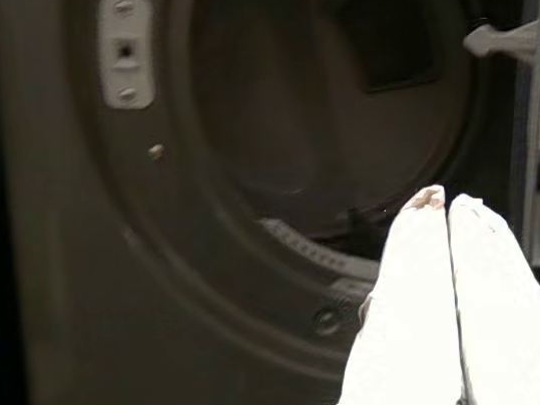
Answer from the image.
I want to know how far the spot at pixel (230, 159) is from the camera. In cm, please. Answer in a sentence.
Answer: The distance between the lens and the spot at pixel (230, 159) is 56.2 cm.
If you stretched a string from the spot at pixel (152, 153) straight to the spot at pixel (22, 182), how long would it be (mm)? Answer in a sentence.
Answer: The 3D distance between the spot at pixel (152, 153) and the spot at pixel (22, 182) comes to 96 mm.
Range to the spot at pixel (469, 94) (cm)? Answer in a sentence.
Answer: From where the picture was taken, the spot at pixel (469, 94) is about 59.2 cm away.
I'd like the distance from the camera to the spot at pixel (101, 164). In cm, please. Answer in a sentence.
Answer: The camera is separated from the spot at pixel (101, 164) by 53.6 cm.
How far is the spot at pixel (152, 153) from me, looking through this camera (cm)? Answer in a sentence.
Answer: From the viewpoint of this photo, the spot at pixel (152, 153) is 54.3 cm away.
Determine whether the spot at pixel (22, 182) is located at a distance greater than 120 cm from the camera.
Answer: No.
